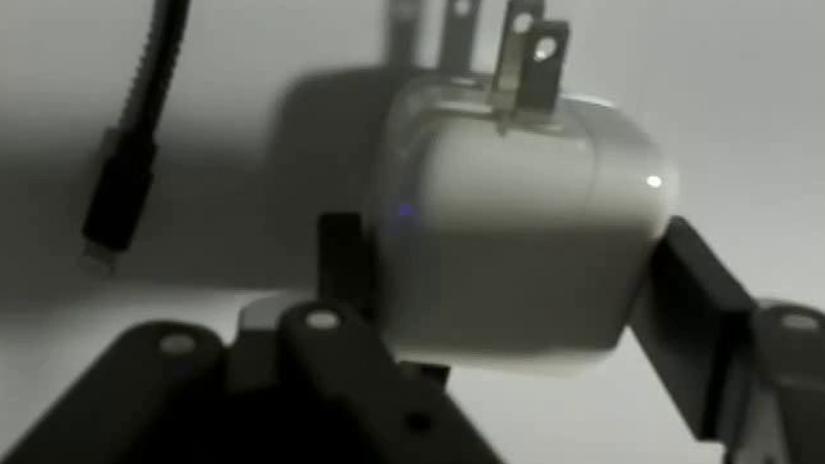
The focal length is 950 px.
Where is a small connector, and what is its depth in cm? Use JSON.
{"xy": [128, 165], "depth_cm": 15.8}
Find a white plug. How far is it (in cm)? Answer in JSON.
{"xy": [524, 204], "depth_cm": 14.3}
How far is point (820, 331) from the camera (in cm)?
12.5
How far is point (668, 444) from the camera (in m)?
0.22
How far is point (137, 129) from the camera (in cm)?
15.8
